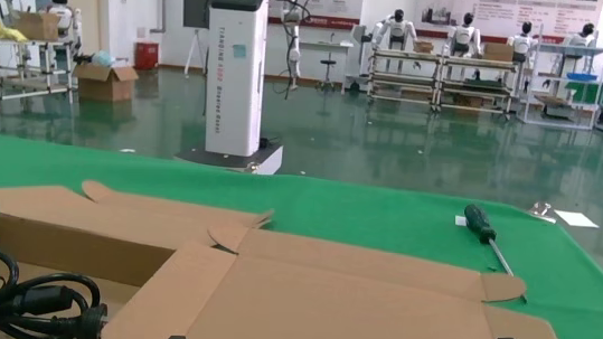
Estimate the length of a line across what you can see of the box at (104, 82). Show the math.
True span ≈ 60.7 cm
Edge pixels: (80, 81), (133, 85)
Apparent span = √((133 − 80)² + (85 − 81)²) = 53 px
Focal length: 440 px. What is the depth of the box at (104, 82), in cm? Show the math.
Depth = focal length × true span / apparent span = 440 × 60.7 / 53 = 503.9 cm
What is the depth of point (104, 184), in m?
0.74
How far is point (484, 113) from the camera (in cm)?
594.1
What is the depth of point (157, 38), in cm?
691.8
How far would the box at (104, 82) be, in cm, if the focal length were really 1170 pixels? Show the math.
Depth = focal length × true span / apparent span = 1170 × 60.7 / 53 = 1340.0 cm
